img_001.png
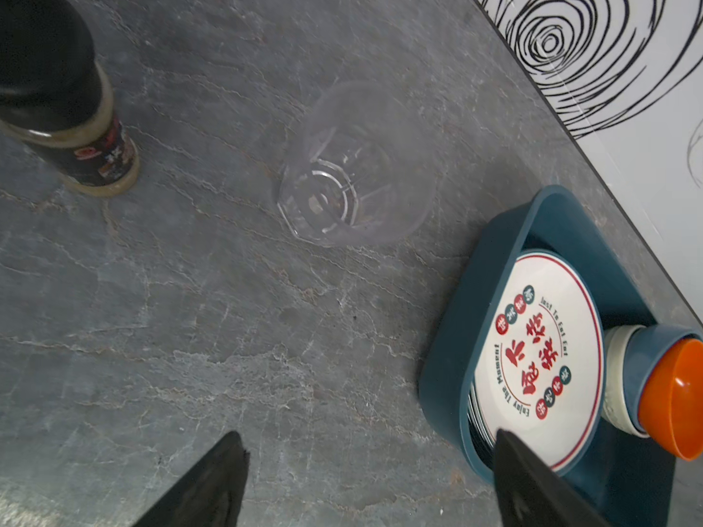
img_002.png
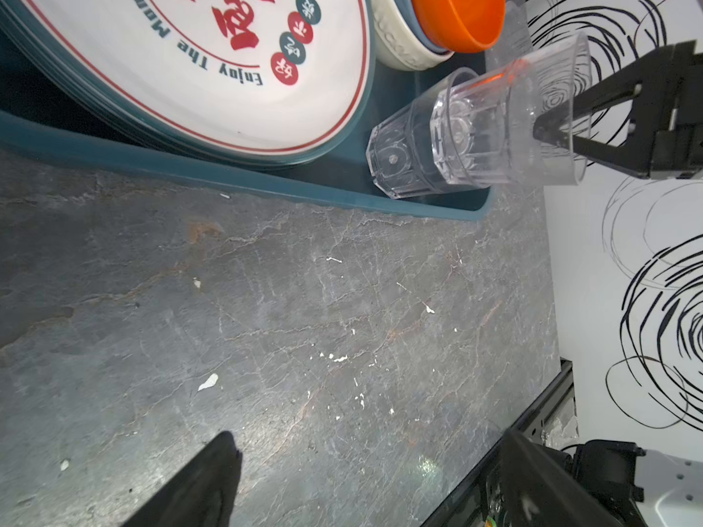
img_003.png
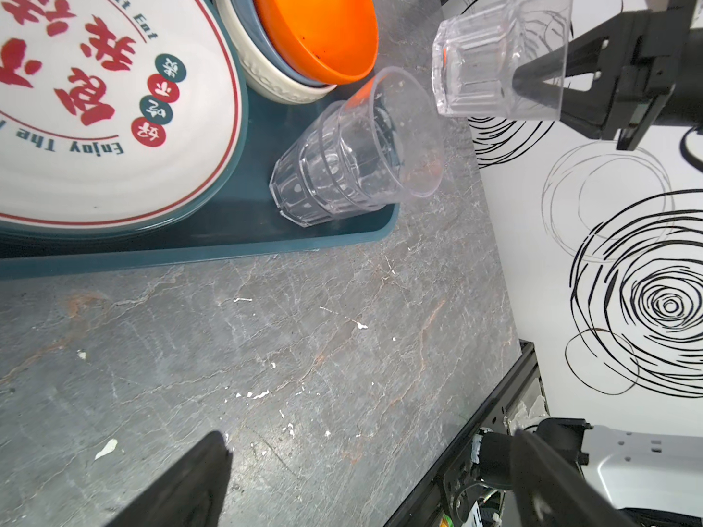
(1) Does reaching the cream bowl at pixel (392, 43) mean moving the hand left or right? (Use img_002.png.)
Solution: right
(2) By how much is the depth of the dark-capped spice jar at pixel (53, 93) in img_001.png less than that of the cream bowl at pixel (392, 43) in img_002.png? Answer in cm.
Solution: 14.7 cm
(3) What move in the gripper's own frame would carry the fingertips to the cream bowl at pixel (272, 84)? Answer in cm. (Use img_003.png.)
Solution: 7.5 cm left, 9.0 cm up and 22.6 cm forward
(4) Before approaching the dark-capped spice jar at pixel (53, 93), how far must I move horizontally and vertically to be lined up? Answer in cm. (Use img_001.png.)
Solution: 10.0 cm left and 8.6 cm up
